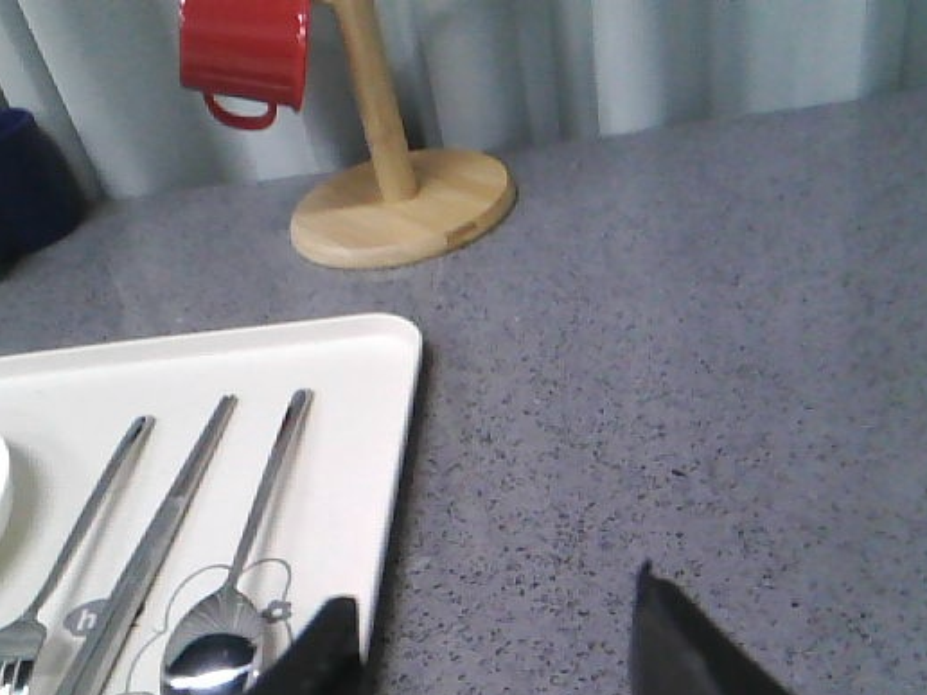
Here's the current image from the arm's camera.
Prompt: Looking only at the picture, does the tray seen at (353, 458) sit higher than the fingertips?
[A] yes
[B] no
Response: A

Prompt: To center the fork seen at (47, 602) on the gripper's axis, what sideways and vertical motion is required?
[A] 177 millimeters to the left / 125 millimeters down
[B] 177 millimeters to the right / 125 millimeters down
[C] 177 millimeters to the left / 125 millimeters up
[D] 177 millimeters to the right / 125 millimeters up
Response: A

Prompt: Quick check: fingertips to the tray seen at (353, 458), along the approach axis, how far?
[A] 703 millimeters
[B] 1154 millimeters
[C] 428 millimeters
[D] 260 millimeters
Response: D

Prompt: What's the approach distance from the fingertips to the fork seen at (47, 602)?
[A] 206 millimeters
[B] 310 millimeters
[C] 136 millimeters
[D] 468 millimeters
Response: A

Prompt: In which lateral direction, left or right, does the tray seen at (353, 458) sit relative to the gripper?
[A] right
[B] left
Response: B

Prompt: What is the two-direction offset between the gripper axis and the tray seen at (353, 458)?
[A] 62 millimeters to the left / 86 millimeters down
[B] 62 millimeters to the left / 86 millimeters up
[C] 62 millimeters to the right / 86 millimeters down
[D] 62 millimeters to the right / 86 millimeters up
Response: A

